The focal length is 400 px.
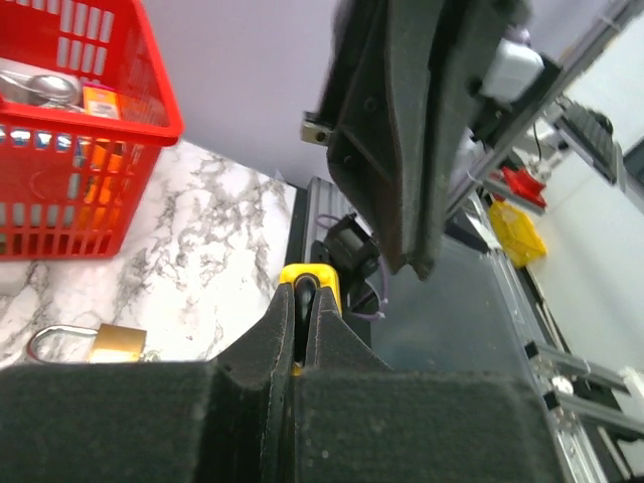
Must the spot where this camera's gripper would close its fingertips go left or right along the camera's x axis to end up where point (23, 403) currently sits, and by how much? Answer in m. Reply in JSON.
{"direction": "left", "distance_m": 0.018}

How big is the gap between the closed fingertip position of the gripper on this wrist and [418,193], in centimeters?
6.2

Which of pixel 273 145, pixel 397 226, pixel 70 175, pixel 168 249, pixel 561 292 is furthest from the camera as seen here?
pixel 561 292

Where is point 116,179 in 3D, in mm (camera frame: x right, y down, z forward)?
(-218, -70, 408)

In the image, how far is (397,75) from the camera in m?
0.153

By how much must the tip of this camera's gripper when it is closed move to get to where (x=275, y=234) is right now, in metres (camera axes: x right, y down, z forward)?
(-0.082, -0.039, 0.558)

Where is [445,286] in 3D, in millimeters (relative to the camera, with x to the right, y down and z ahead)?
(258, 85, 842)

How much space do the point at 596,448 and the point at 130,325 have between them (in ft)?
2.665

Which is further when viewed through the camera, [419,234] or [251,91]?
[251,91]

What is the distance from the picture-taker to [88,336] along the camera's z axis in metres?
0.444

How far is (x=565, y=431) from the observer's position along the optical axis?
701mm

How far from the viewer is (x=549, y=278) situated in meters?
2.736

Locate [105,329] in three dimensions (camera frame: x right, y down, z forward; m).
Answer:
(-0.249, 0.094, 0.443)

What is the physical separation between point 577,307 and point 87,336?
9.079 ft

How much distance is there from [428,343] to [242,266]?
0.351 m

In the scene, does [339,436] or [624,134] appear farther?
[624,134]

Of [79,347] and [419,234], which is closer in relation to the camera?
[419,234]

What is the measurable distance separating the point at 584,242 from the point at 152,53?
282.9 cm

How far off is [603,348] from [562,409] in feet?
6.342

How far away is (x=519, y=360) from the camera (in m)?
0.784

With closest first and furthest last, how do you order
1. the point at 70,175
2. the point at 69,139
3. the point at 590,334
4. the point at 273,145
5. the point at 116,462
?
1. the point at 116,462
2. the point at 69,139
3. the point at 70,175
4. the point at 273,145
5. the point at 590,334

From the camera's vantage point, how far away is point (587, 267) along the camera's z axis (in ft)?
8.122

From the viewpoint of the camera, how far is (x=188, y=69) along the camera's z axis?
725mm

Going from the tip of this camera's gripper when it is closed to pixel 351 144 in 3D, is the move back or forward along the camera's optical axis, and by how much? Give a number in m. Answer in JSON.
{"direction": "forward", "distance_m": 0.043}

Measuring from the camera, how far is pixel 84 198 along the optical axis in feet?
1.364

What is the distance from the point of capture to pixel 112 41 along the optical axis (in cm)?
55.4

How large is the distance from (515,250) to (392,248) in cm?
302.4
